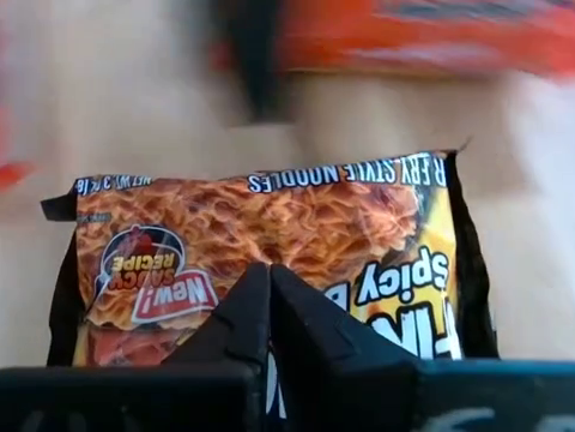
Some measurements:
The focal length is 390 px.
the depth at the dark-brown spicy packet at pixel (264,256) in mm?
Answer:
Roughly 112 millimetres.
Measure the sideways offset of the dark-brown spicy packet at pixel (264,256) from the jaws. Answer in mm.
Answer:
2 millimetres to the left.
